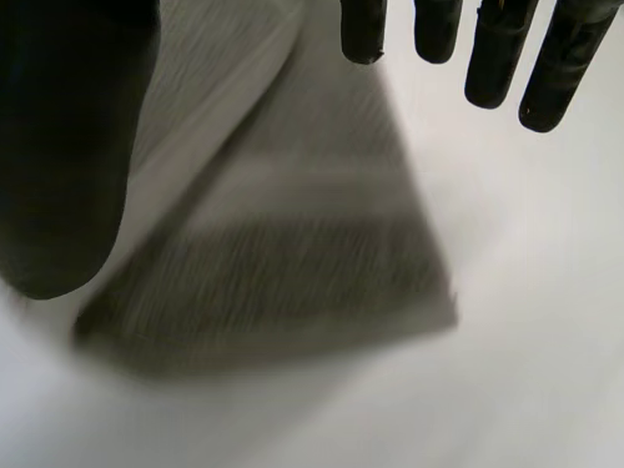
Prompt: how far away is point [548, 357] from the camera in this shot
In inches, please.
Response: It's roughly 13.7 inches from the lens.

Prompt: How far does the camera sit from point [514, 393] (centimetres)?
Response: 33.1 centimetres.

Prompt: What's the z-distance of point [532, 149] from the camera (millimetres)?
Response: It's roughly 408 millimetres from the lens.

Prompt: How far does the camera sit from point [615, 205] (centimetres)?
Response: I'd say 41.3 centimetres.

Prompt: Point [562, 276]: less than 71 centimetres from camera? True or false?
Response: true

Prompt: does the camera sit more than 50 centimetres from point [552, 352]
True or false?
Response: false

